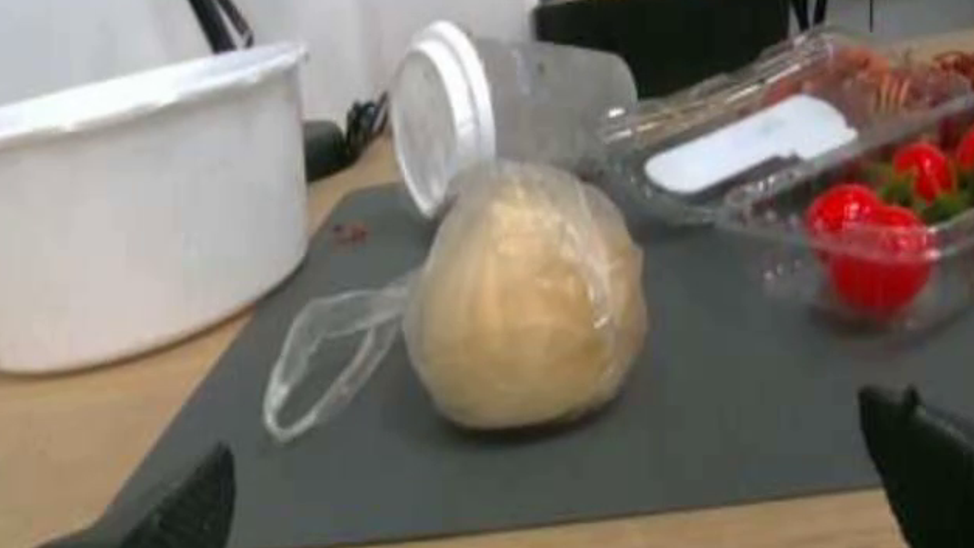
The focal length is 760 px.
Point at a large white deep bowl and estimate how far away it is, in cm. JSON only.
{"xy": [93, 222], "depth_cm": 34.2}
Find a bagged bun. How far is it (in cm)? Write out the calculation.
Pixel: (523, 326)
Edge pixels: (427, 262), (638, 351)
Size in pixels = √((638 - 427)² + (351 - 262)²) = 229 px
True size ≈ 7.4 cm
Depth = focal length × true size / size in pixels = 760 × 7.4 / 229 = 24.6 cm
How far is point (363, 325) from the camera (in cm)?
31.8
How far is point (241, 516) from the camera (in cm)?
24.4
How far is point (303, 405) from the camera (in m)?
0.30
